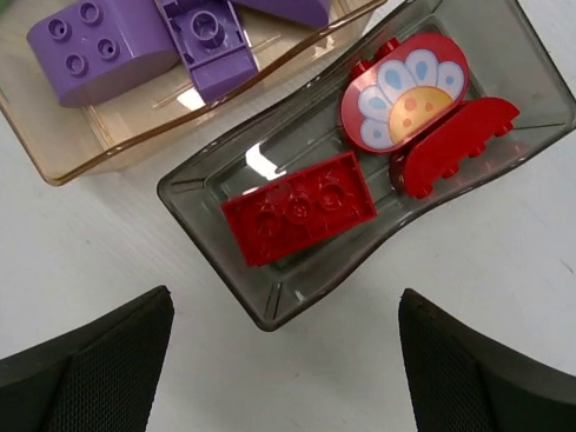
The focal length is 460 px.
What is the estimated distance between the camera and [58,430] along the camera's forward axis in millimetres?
79

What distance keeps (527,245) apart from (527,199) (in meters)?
0.026

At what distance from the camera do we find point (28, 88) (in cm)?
21.9

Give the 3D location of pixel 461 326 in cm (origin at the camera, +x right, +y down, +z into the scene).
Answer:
(4.0, 2.6, 10.4)

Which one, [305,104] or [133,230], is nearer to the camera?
[305,104]

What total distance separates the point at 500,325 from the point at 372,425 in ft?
0.316

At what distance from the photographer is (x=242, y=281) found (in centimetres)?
21.0

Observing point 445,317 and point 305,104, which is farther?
point 305,104

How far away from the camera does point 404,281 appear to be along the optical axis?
258 millimetres

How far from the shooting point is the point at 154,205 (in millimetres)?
260

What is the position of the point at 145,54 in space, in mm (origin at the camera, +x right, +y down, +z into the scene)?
(-63, -72, 212)

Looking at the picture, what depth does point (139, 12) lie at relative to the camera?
213mm

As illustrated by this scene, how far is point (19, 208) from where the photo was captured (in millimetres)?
264

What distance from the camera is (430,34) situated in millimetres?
211

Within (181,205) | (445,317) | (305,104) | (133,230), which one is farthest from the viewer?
(133,230)

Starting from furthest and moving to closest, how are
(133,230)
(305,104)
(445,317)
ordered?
(133,230), (305,104), (445,317)

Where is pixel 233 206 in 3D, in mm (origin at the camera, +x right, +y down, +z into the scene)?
(-24, -4, 211)

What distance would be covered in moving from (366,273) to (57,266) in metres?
0.178

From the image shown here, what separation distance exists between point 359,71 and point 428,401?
6.12 inches

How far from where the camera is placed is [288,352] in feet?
0.874

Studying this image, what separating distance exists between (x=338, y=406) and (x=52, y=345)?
0.210 metres

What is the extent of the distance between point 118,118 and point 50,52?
48mm

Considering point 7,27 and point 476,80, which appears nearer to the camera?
point 476,80
